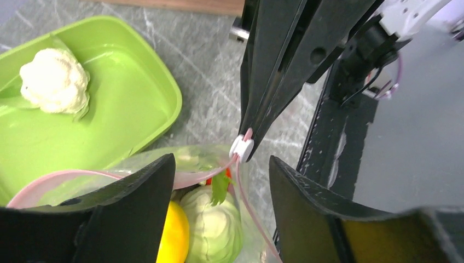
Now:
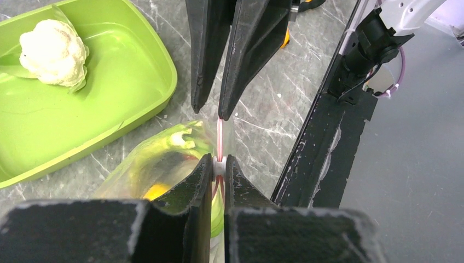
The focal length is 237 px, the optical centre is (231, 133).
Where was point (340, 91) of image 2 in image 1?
[341, 96]
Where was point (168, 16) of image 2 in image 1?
[165, 32]
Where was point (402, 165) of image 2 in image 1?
[407, 165]
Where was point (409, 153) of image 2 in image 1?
[413, 152]
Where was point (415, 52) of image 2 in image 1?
[410, 50]
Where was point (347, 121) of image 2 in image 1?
[350, 125]
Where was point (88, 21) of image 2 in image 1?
[86, 46]
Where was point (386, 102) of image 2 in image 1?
[386, 104]
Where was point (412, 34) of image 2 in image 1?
[411, 38]
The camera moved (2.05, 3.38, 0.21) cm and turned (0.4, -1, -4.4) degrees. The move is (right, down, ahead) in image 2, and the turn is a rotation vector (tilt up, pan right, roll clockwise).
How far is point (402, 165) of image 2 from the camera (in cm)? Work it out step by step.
In image 1: (407, 165)
Lens distortion: small
Without the rotation = (407, 165) rotated by (-0.4, 1, 4.4) degrees = (411, 181)
Shift in y = 181 − 165 = 16 px
Pixels from centre = 181 − 133 = 48 px
Depth = (focal length × move down − pixels from centre × move ahead) ÷ shift = (237 × 3.38 − 48 × 0.21) ÷ 16 = (801.06 − 10.08) ÷ 16 = 790.98 ÷ 16 = 49.4 cm
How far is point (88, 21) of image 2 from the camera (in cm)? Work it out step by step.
In image 1: (86, 46)
Lens distortion: small
Without the rotation = (86, 46) rotated by (-0.4, 1, 4.4) degrees = (99, 38)
Shift in y = 38 − 21 = 17 px
Pixels from centre = 38 − 133 = -95 px
Depth = (focal length × move down − pixels from centre × move ahead) ÷ shift = (237 × 3.38 − (-95) × 0.21) ÷ 17 = (801.06 − (-19.95)) ÷ 17 = 821.01 ÷ 17 = 48.3 cm
